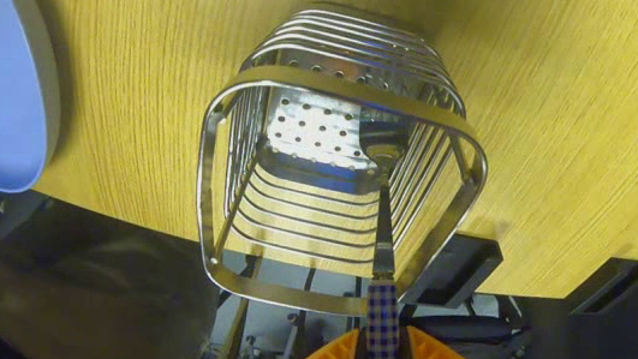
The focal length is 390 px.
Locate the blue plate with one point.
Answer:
[10,91]

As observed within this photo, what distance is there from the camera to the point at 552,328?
0.796m

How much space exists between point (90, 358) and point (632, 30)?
20.31 inches

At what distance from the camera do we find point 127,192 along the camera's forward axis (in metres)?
0.274

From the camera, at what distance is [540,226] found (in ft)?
0.824

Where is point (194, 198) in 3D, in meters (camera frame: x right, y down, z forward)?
(-0.088, 0.015, 0.268)

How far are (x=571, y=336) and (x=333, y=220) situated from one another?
0.830 m

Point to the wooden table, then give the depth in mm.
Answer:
(570,31), 154 mm

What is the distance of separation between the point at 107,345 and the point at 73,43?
32.2 cm

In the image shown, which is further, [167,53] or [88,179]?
[88,179]

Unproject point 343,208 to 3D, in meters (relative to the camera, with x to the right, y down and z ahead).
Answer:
(0.016, 0.022, 0.262)

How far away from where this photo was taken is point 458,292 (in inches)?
11.11

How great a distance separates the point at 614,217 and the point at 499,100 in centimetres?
16.0

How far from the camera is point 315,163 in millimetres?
224

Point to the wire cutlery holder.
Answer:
(233, 141)

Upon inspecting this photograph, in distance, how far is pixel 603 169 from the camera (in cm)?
20.9

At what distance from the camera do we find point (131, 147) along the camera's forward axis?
0.245 meters

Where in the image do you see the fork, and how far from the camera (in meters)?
[383, 333], 0.123 meters

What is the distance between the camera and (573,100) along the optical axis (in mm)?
180

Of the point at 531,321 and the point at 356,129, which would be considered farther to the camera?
the point at 531,321

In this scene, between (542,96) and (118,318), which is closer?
(542,96)
